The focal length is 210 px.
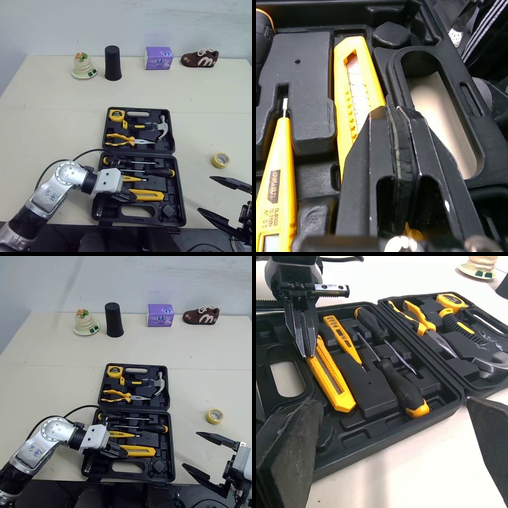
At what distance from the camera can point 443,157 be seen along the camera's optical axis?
0.06m

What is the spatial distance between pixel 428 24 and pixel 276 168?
0.14 meters

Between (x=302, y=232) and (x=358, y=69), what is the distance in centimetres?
8.4

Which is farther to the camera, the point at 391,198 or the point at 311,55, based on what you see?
the point at 311,55

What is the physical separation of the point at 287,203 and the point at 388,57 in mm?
101

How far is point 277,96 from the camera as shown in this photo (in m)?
0.11

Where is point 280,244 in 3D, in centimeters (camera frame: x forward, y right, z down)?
(7.1, -3.5, 4.1)

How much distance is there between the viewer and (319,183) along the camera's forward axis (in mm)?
93

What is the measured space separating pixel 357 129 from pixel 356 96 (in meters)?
0.02

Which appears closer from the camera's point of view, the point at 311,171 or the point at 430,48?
the point at 311,171

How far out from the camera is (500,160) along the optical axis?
3.72 inches

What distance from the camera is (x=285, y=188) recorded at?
82mm

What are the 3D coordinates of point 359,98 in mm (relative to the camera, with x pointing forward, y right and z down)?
(105, -11, -14)

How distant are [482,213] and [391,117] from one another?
0.196 feet

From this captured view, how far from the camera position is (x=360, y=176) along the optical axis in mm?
57

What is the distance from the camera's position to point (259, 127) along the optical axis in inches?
3.78

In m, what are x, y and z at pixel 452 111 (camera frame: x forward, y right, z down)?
(0.116, 0.040, -0.008)

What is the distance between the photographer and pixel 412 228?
6.5cm

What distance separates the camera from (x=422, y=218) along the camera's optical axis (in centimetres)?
6.2

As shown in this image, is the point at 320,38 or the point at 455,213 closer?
the point at 455,213

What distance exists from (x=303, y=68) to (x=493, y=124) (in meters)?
0.11

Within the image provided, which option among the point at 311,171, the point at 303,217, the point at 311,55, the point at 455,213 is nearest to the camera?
the point at 455,213

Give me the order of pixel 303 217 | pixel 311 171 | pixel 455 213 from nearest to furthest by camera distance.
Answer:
pixel 455 213 < pixel 303 217 < pixel 311 171
